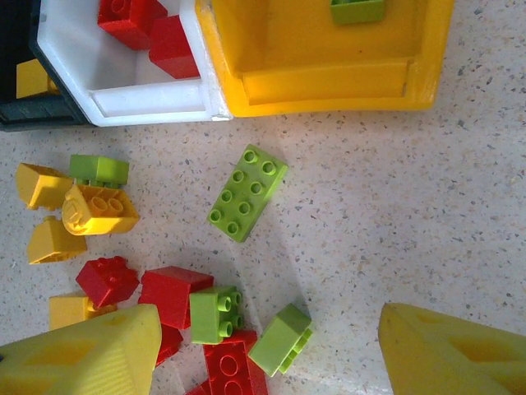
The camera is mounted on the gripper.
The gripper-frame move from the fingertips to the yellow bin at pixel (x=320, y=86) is 3.0 cm right, 5.0 cm up and 12.2 cm forward.
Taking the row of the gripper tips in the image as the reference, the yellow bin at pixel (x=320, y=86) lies above it.
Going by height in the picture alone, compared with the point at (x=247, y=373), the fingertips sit higher.
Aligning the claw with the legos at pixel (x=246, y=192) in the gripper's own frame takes 1.4 cm left and 2.1 cm down.
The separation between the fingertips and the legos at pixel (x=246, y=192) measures 13.8 cm.
